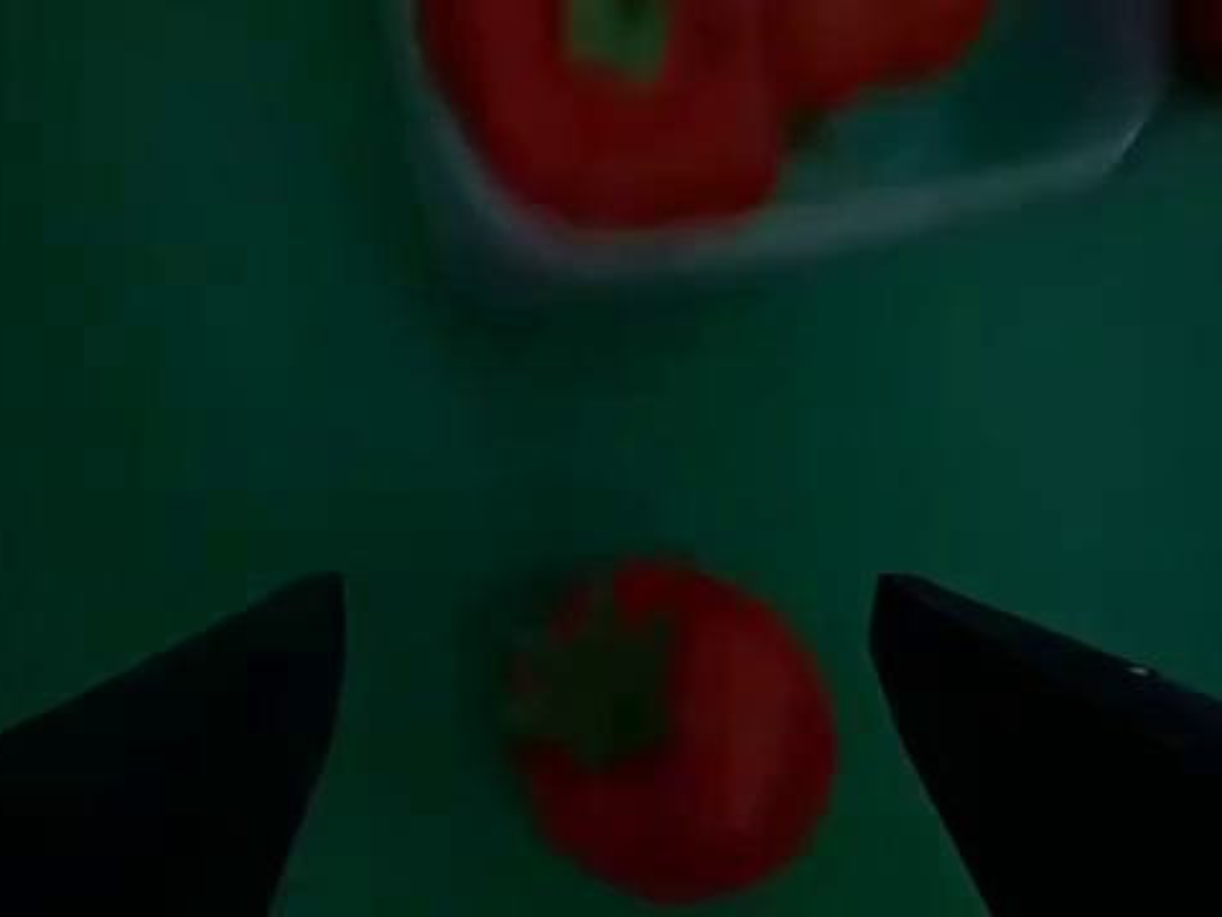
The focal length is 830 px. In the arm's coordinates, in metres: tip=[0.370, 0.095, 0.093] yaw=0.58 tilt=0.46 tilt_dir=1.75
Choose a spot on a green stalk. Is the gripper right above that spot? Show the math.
Green stalk: at (596, 689)
Going straight down, the gripper lands at: (508, 562)
Offset right in the image ≈ 0.010 m
Offset up in the image ≈ -0.022 m
Image right, in the arm's axes = (cos(yaw), sin(yaw)) = (cos(0.58), sin(0.58)) = (0.836, 0.548)
Image up, in the arm's axes = (-sin(yaw), cos(yaw)) = (-0.548, 0.836)
Move = offset right × image right + offset up × image up = 0.010 × (0.836, 0.548) + (-0.022) × (-0.548, 0.836) = (0.020, -0.013) m
New position = tip + move = (0.370, 0.095) + (0.020, -0.013) = (0.390, 0.082) m
Length of the move = √(0.020² + (-0.013)²) = 0.024 m
Lined up (within 0.02 m)? 0.024 ≥ 0.02, so no
